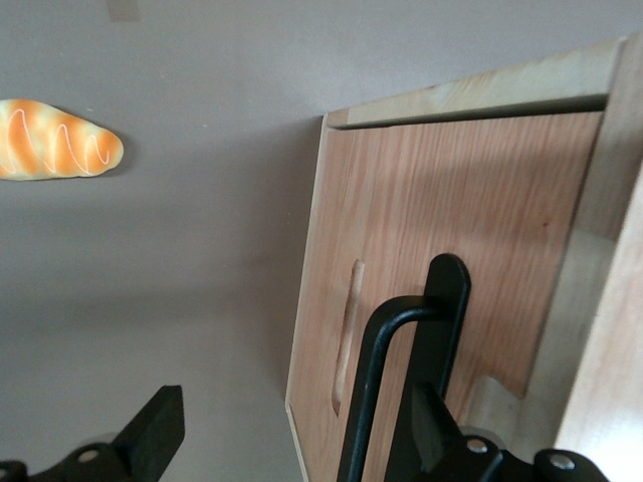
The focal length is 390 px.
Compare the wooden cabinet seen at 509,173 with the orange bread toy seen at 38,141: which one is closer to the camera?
The wooden cabinet.
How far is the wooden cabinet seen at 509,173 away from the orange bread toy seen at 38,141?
About 34.1 cm.
